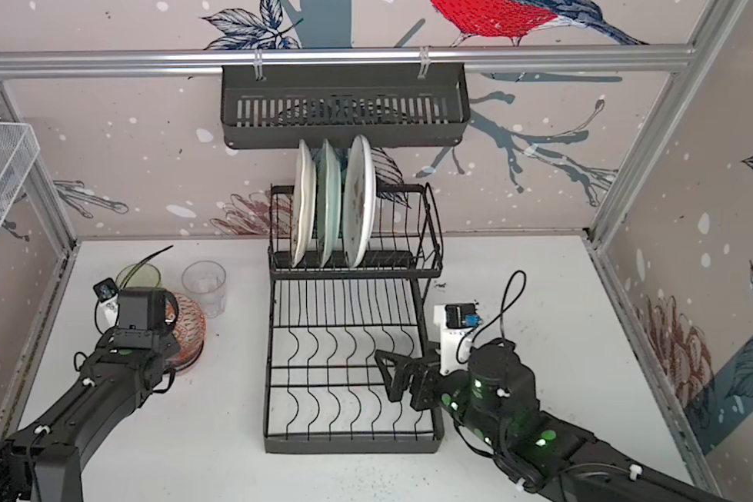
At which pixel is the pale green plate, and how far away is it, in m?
(328, 184), 0.780 m
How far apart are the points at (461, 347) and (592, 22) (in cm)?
63.6
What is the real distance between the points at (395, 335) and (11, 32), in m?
0.84
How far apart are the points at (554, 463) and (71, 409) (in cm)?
49.4
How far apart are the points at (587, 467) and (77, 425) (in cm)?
50.2
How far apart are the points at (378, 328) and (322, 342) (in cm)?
10.9
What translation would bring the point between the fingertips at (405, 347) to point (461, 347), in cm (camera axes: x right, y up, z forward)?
4.4, 1.4, -13.2
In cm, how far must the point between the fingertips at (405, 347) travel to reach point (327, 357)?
22.2
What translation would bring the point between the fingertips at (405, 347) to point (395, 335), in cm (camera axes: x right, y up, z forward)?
2.2, -0.4, 22.2
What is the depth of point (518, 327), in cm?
108.1
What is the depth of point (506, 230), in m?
1.28
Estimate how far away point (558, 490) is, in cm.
58.4
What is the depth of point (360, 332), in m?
1.05
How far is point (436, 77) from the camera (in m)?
0.95
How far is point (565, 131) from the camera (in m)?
1.09
